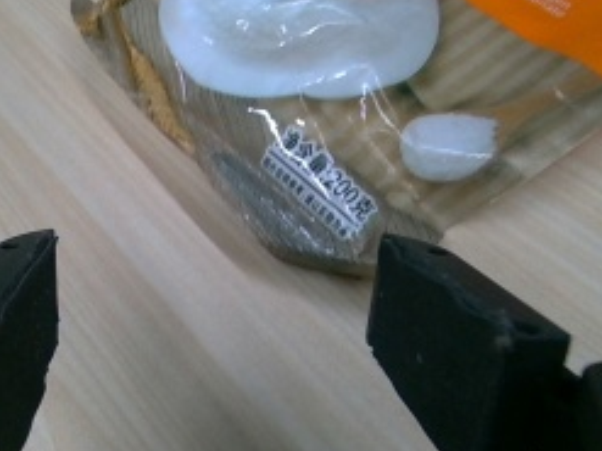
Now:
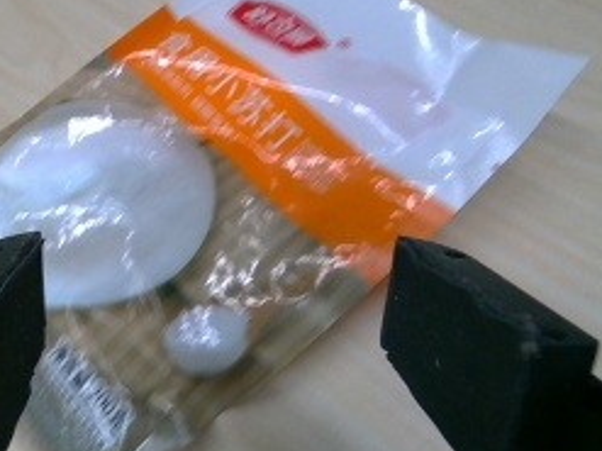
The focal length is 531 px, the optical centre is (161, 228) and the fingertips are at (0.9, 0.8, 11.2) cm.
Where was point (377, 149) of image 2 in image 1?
out of view
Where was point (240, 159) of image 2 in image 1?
out of view
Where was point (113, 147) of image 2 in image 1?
out of view
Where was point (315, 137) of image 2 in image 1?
out of view
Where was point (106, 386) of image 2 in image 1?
[344, 175]
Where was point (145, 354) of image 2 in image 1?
[376, 154]
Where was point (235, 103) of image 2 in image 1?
out of view
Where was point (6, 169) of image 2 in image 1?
out of view
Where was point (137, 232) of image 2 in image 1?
[366, 31]
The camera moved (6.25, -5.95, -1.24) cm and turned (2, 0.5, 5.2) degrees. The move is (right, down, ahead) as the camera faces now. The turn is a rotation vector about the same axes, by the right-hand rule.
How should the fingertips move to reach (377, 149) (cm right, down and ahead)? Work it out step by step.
In image 1: out of view, so can't triangulate
Depth by eye ≈ 18.3 cm
Right of the camera = (x − centre x) × depth / focal length = (377 − 161) × 18.3 / 531 = 7.4 cm
Down from the camera = (y − centre y) × depth / focal length = (149 − 228) × 18.3 / 531 = -2.7 cm
Offset = (right, down, depth) − fingertips = (7.4, -2.7, 18.3) − (0.9, 0.8, 11.2) = (6.5, -3.5, 7.1) cm
Between the fingers? no
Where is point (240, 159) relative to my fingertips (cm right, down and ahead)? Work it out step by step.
In image 1: out of view, so can't triangulate
Depth by eye ≈ 19.1 cm
Right of the camera = (x − centre x) × depth / focal length = (240 − 161) × 19.1 / 531 = 2.8 cm
Down from the camera = (y − centre y) × depth / focal length = (159 − 228) × 19.1 / 531 = -2.5 cm
Offset = (right, down, depth) − fingertips = (2.8, -2.5, 19.1) − (0.9, 0.8, 11.2) = (1.9, -3.3, 7.9) cm
Between the fingers? no
